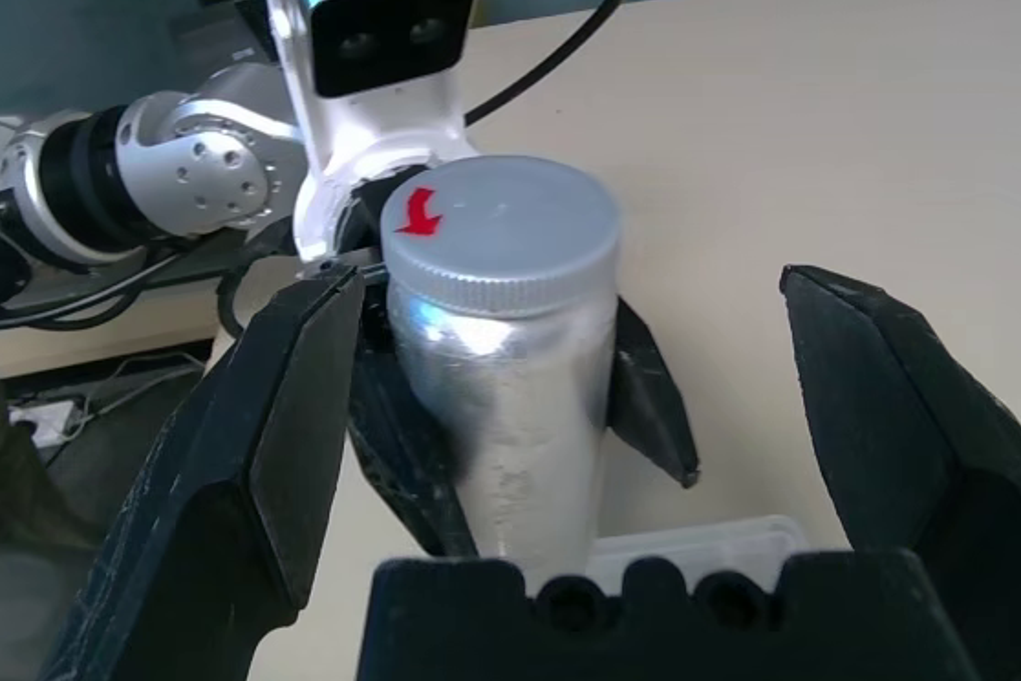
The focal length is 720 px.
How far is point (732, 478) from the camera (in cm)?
28.8
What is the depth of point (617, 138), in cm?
53.6
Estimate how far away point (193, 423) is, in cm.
8.0
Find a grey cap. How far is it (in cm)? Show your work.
Position in the image: (509, 237)
Opposite edges: (383, 236), (619, 236)
Span in pixels = 619 - 383 = 236 px
Physical span ≈ 4.8 cm
Distance = focal length × physical span / span in pixels = 720 × 4.8 / 236 = 14.6 cm
